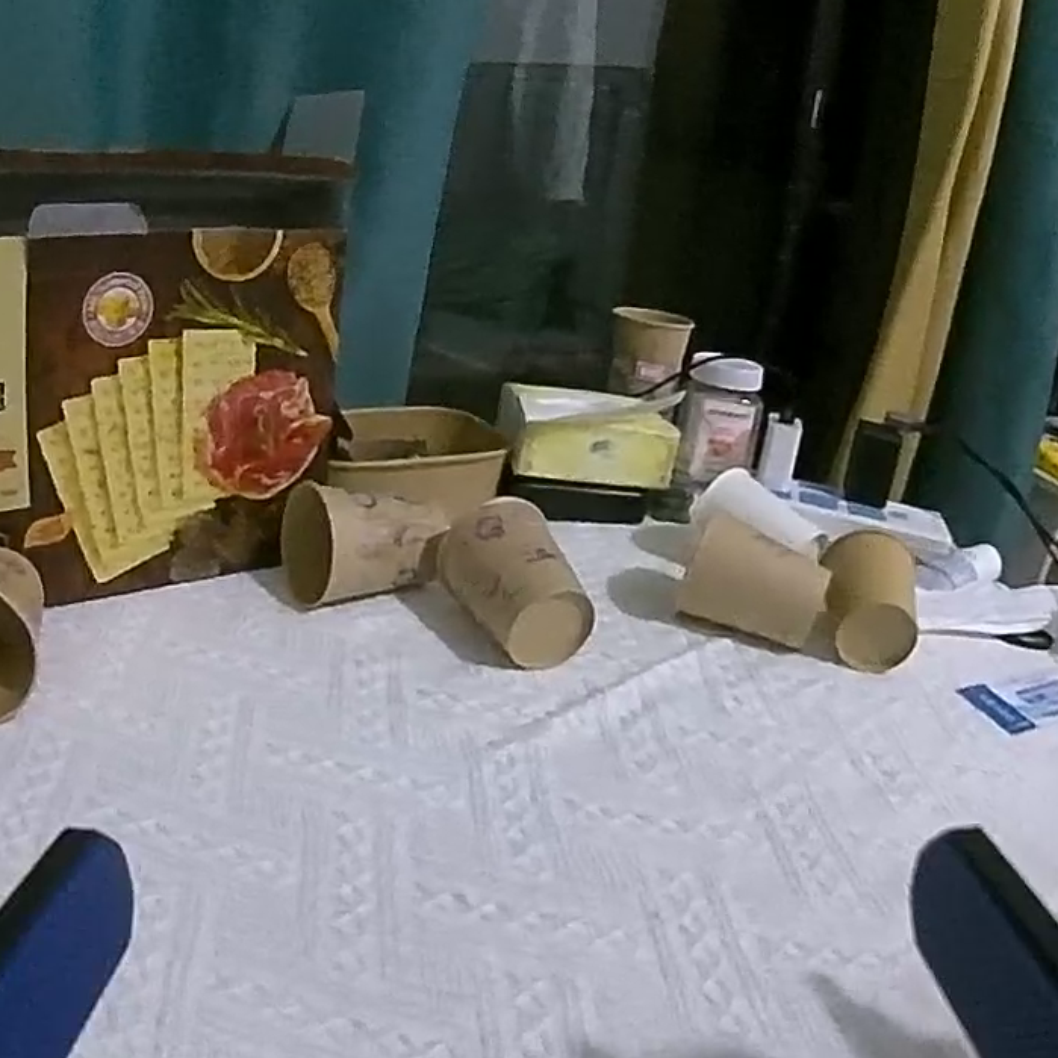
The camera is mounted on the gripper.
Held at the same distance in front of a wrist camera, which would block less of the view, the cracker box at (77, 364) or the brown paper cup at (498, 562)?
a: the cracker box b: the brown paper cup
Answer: b: the brown paper cup
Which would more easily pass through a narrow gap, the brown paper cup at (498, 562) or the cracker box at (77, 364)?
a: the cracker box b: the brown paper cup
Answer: b: the brown paper cup
